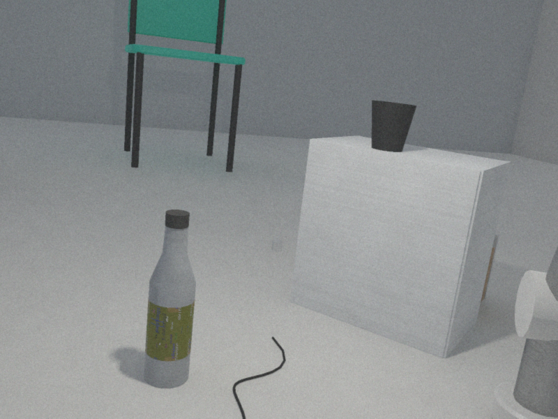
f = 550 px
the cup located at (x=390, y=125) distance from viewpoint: 90.2 centimeters.
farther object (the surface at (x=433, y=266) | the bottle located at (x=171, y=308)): The surface at (x=433, y=266).
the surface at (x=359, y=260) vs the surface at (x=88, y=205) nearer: The surface at (x=359, y=260).
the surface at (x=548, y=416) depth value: 69.1 centimeters.
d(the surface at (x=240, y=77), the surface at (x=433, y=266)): 149.2 centimeters.
